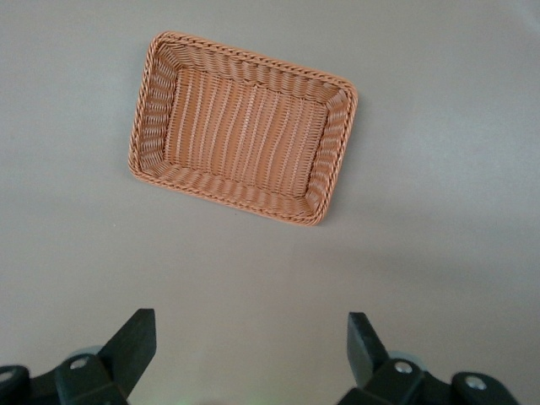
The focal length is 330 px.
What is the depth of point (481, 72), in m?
0.555
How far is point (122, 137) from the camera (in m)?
0.599
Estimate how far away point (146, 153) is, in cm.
56.6
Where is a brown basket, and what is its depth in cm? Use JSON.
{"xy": [239, 128], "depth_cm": 58.5}
